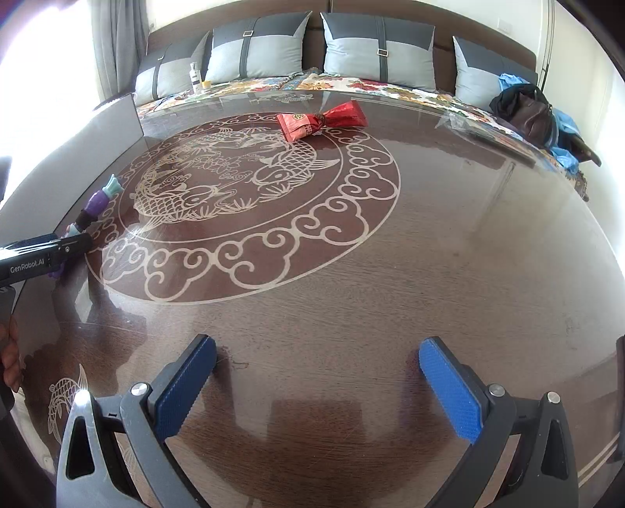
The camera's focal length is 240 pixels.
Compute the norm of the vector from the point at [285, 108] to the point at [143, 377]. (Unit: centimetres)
39.9 cm
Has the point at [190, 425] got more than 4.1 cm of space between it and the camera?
yes
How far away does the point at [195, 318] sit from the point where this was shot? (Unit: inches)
4.8 in
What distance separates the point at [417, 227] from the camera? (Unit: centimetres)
16.4 cm
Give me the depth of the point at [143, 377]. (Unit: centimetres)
9.8 cm
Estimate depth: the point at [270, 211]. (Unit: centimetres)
17.2 cm
